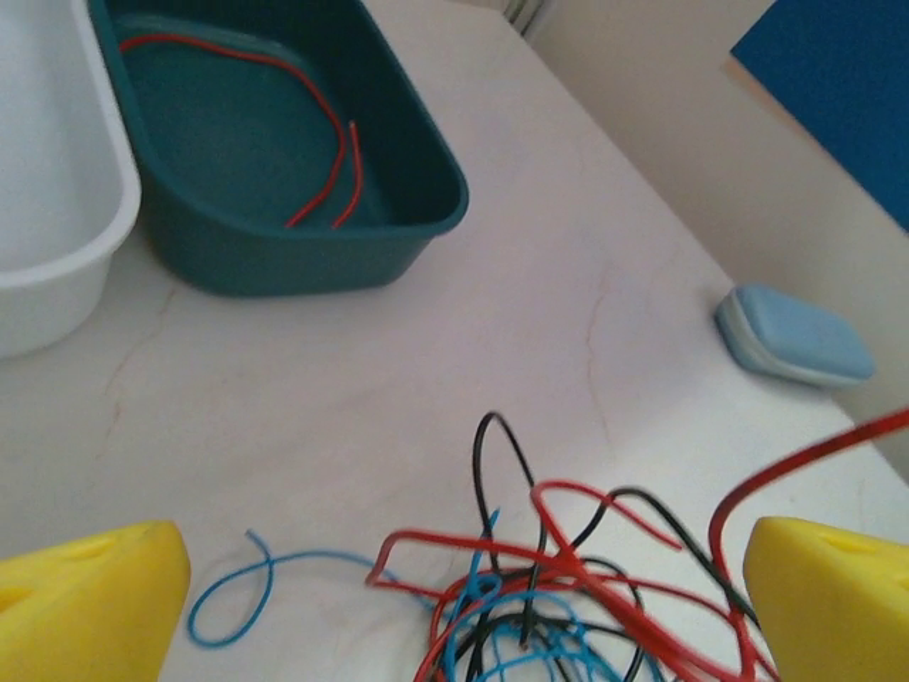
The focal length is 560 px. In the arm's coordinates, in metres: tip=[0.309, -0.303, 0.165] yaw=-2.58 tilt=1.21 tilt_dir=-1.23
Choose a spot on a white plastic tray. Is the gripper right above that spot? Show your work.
White plastic tray: at (67, 169)
Where the gripper would land: below the picture
Gap right in the picture ≈ -0.136 m
Gap up in the picture ≈ 0.193 m
Picture right, in the arm's axes = (cos(yaw), sin(yaw)) = (cos(-2.58), sin(-2.58)) = (-0.846, -0.533)
Picture up, in the arm's axes = (-sin(yaw), cos(yaw)) = (0.533, -0.846)
Move = gap right × picture right + gap up × picture up = -0.136 × (-0.846, -0.533) + 0.193 × (0.533, -0.846) = (0.218, -0.091) m
New position = tip + move = (0.309, -0.303) + (0.218, -0.091) = (0.527, -0.394) m
Distance to move = √(0.218² + (-0.091)²) = 0.236 m
Lined up (within 0.02 m)? 0.236 ≥ 0.02, so no
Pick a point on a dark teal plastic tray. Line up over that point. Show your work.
Dark teal plastic tray: at (235, 145)
Where the gripper would land: below the picture
Gap right in the picture ≈ -0.077 m
Gap up in the picture ≈ 0.265 m
Picture right, in the arm's axes = (cos(yaw), sin(yaw)) = (cos(-2.58), sin(-2.58)) = (-0.846, -0.533)
Picture up, in the arm's axes = (-sin(yaw), cos(yaw)) = (0.533, -0.846)
Move = gap right × picture right + gap up × picture up = -0.077 × (-0.846, -0.533) + 0.265 × (0.533, -0.846) = (0.206, -0.183) m
New position = tip + move = (0.309, -0.303) + (0.206, -0.183) = (0.515, -0.486) m
Distance to move = √(0.206² + (-0.183)²) = 0.276 m
Lined up before the move (within 0.02 m)? 0.276 ≥ 0.02, so no
